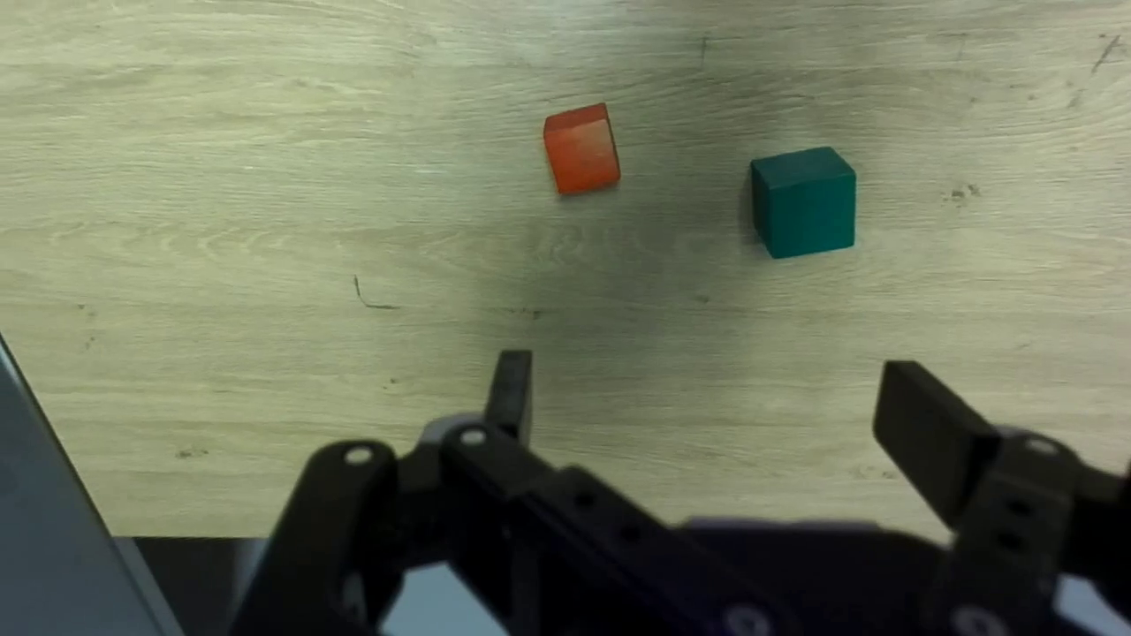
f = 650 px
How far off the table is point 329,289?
It's 0.0 centimetres up.

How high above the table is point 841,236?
Its height is 5.2 centimetres.

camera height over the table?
The camera is at 41.0 centimetres.

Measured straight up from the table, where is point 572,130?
Its height is 2.1 centimetres.

